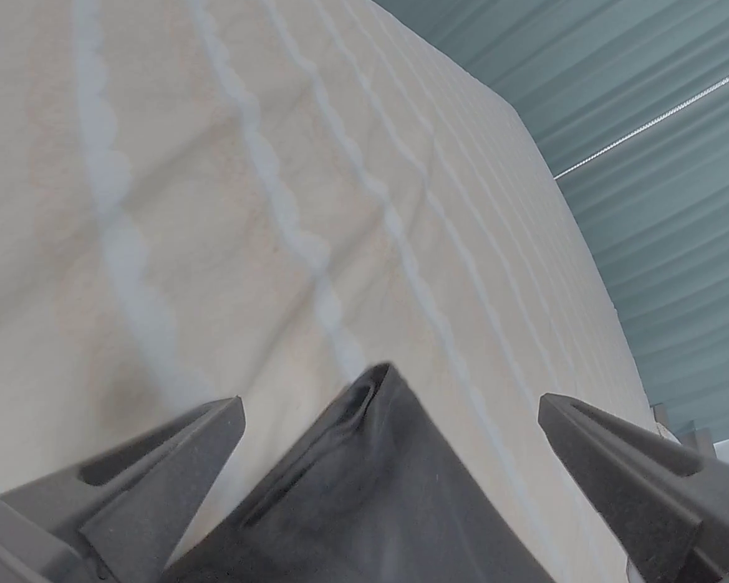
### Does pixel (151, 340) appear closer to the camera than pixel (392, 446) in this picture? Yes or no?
yes

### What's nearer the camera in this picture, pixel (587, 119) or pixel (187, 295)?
pixel (187, 295)

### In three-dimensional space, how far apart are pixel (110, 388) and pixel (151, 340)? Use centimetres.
2.1

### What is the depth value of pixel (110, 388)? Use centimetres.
8.7

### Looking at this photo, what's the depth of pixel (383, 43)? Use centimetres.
34.0

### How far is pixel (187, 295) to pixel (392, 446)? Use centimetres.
10.8

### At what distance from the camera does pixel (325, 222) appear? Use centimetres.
17.3

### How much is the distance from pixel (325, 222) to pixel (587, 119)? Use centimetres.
151.9

